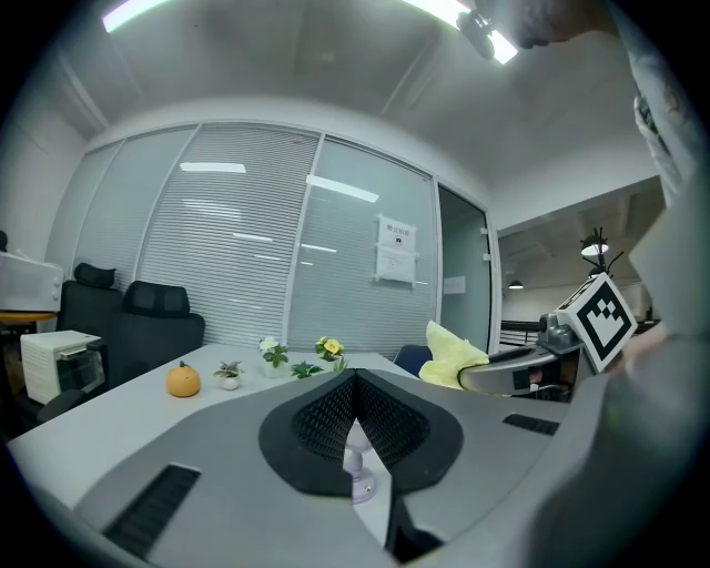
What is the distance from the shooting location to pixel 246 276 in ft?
2.881

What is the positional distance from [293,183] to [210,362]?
1.163 m

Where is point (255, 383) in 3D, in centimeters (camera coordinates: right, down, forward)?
(-33.8, 33.2, 46.4)

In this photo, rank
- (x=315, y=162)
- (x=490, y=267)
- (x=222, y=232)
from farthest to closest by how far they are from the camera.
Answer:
(x=490, y=267) > (x=315, y=162) > (x=222, y=232)

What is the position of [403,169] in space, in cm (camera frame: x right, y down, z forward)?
(44.7, -110.5, 137.8)

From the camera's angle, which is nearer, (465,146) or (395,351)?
(395,351)

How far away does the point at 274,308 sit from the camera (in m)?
0.912

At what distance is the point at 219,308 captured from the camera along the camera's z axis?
800mm

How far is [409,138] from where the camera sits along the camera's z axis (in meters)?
1.465

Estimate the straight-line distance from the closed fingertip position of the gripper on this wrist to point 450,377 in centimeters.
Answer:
13.7

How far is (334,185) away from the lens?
3.697ft

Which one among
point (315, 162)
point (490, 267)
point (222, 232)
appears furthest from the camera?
point (490, 267)

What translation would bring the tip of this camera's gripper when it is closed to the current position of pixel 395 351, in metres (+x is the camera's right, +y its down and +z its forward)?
(0.276, 0.431, 1.040)

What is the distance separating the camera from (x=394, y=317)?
1.173 meters

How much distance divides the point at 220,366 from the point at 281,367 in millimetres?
271

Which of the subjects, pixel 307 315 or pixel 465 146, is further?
pixel 465 146

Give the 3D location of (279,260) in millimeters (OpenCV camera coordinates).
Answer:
(-467, -149, 951)

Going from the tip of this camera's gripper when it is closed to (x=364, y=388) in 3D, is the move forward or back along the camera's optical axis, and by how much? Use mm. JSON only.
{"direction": "back", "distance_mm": 22}

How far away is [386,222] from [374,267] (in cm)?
38.1

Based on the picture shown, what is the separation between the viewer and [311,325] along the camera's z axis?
0.983 meters

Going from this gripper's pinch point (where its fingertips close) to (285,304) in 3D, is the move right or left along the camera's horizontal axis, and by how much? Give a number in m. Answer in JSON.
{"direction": "left", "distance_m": 0.421}

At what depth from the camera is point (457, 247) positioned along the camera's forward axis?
79.37 inches

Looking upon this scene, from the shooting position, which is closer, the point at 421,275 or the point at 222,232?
the point at 222,232

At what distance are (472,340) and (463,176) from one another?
6.784ft

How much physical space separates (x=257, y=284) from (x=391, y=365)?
0.879 m

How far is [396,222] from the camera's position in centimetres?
125.5

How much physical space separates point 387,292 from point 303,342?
0.656 m
